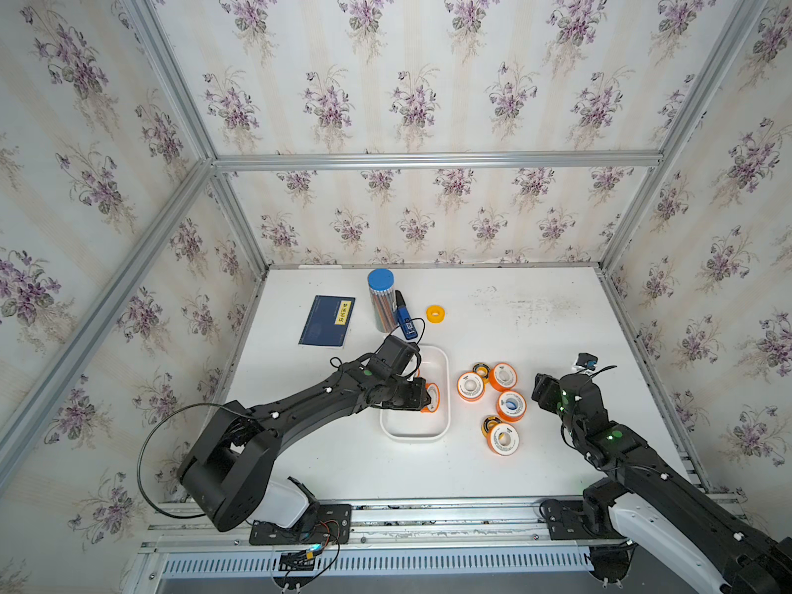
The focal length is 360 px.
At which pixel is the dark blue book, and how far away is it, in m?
(329, 317), 1.087 m
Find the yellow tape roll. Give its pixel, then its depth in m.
(435, 314), 1.103 m
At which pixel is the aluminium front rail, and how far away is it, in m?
(475, 525), 0.760 m
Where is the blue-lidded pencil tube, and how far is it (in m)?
(381, 281), 0.935 m
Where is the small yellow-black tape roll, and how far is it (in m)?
(488, 423), 0.874 m
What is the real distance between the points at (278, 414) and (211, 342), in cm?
64.3
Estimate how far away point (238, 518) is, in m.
0.441
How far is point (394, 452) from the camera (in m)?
0.846
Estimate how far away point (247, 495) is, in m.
0.431
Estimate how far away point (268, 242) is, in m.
1.195
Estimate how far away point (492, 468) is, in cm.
82.6
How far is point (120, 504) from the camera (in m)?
0.688
